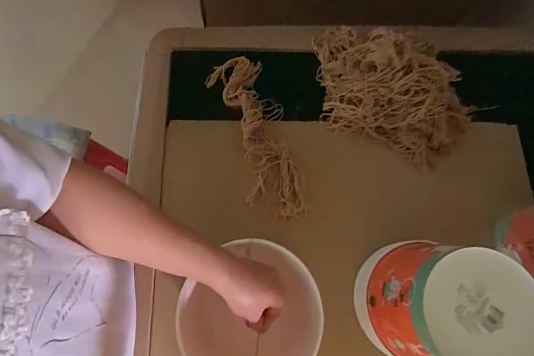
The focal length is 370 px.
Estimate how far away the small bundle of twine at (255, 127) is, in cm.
60.2
